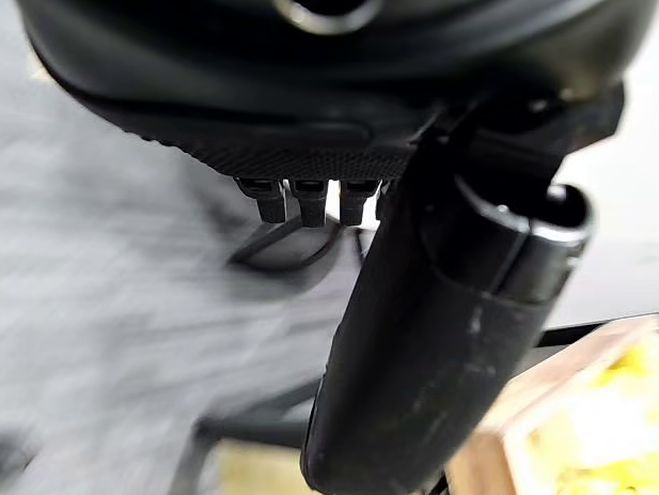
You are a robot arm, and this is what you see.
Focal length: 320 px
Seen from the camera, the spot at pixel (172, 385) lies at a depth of 27.1 inches.
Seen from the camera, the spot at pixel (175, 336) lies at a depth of 28.7 inches.
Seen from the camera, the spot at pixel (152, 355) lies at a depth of 27.0 inches.
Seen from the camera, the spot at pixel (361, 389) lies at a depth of 2.8 inches.
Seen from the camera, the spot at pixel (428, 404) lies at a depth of 2.6 inches.
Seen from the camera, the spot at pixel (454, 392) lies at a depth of 2.5 inches.
